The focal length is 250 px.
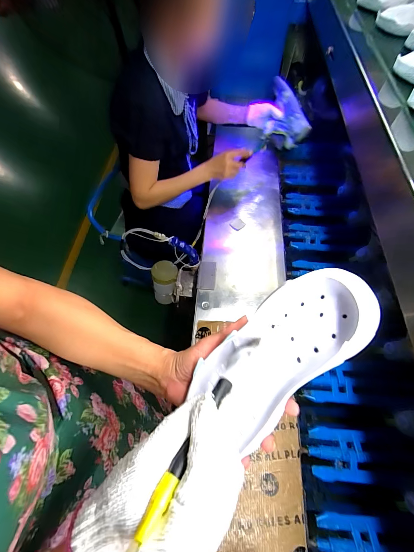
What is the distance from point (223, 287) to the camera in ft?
2.247

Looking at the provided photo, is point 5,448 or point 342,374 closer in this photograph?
point 5,448

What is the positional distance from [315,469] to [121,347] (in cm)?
49.0

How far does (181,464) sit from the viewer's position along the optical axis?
0.184 meters

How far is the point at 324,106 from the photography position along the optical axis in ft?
3.415

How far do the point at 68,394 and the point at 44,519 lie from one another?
0.119m

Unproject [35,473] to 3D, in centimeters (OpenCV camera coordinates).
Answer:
(-13.3, 15.3, 19.8)

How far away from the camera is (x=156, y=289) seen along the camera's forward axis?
75.6 centimetres

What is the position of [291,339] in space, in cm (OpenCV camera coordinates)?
(8.0, 6.1, 24.2)

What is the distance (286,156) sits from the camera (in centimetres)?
99.4

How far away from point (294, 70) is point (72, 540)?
154.4cm

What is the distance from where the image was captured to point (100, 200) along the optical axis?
110.6cm

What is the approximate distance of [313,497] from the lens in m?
0.655

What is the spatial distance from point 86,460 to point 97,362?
0.389ft

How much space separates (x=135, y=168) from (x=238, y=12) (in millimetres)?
685

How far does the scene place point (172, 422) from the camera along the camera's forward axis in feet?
0.658

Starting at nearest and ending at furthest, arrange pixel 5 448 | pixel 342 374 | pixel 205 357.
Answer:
pixel 5 448, pixel 205 357, pixel 342 374

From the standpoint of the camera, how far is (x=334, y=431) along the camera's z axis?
551 millimetres

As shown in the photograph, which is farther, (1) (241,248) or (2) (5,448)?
(1) (241,248)

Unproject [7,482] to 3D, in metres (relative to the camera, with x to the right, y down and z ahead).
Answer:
(-0.126, 0.130, 0.161)

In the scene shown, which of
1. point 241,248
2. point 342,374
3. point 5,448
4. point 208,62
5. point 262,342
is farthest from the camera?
point 208,62

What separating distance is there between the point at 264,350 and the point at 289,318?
0.041 meters

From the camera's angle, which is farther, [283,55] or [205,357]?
[283,55]
